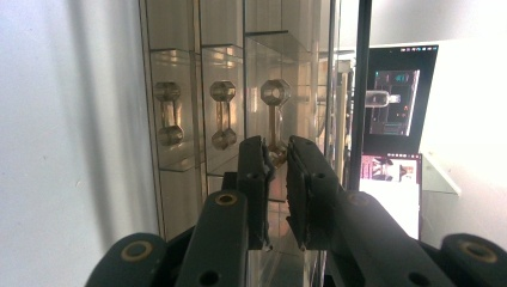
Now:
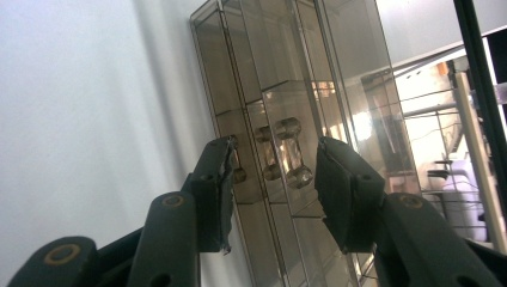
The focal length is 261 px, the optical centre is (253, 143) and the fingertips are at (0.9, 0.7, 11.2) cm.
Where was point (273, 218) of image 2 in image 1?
[207, 191]
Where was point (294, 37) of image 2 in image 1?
out of view
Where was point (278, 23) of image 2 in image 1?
out of view
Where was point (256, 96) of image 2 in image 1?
[221, 40]
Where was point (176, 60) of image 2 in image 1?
out of view
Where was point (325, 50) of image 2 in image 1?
[330, 10]
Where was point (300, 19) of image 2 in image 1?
out of view
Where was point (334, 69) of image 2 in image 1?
[333, 35]
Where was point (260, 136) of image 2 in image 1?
[217, 93]
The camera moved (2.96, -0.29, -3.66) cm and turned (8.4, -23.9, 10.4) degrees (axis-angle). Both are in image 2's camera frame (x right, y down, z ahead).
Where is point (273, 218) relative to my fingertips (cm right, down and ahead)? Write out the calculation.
Match in image 1: (207, 191)
Lens distortion: small
With the camera's turn undone = (207, 191) rotated by (-8.4, 23.9, -10.4) degrees = (332, 232)
Parallax in x = 332 - 273 = 59 px
Pixels from centre = 332 - 253 = 79 px
Depth = (focal length · move right - pixels from centre · move ahead) / parallax = (261 · 2.96 - 79 · (-3.66)) / 59 = (772.56 - (-289.14)) / 59 = 1061.7 / 59 = 18.0 cm
Right of the camera = (x - centre x) · depth / focal length = (273 - 253) · 18.0 / 261 = 1.4 cm
Down from the camera = (y - centre y) · depth / focal length = (218 - 143) · 18.0 / 261 = 5.2 cm
Offset = (right, down, depth) - fingertips = (1.4, 5.2, 18.0) - (0.9, 0.7, 11.2) = (0.5, 4.5, 6.8) cm
Between the fingers? no
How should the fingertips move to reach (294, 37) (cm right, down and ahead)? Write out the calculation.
Match in image 1: out of view, so can't triangulate
Depth by eye ≈ 15.0 cm
Right of the camera = (x - centre x) · depth / focal length = (294 - 253) · 15.0 / 261 = 2.4 cm
Down from the camera = (y - centre y) · depth / focal length = (37 - 143) · 15.0 / 261 = -6.1 cm
Offset = (right, down, depth) - fingertips = (2.4, -6.1, 15.0) - (0.9, 0.7, 11.2) = (1.5, -6.8, 3.8) cm
Between the fingers? no
